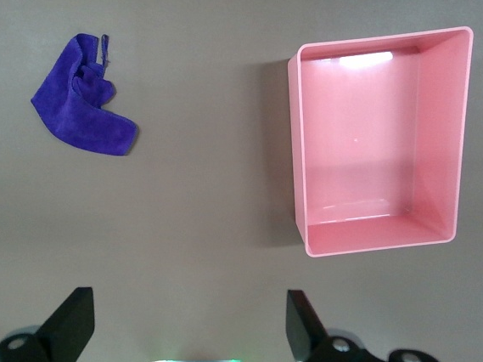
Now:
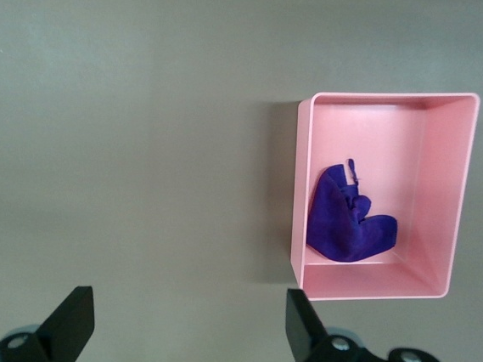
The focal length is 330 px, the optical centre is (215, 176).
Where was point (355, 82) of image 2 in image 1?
[343, 33]
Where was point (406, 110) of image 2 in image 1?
[399, 55]
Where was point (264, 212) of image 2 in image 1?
[264, 176]
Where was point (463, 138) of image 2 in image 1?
[459, 77]
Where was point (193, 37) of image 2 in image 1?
[173, 5]
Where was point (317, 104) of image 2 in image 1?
[304, 58]
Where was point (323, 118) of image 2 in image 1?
[313, 73]
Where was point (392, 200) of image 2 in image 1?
[393, 152]
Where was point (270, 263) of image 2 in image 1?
[275, 226]
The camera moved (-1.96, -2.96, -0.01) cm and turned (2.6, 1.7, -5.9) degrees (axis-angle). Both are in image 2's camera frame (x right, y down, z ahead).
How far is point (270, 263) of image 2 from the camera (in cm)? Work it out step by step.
In image 1: (275, 226)
Lens distortion: small
Without the rotation = (275, 226) rotated by (-2.6, -1.7, 5.9) degrees = (259, 247)
Shift in y = 247 - 263 = -16 px
Pixels from centre = 247 - 176 = 71 px
Depth = (focal length × move down - pixels from centre × move ahead) / shift = (330 × (-2.96) - 71 × (-0.01)) / (-16) = (-976.8 - (-0.71)) / (-16) = -976.09 / (-16) = 61.0 cm
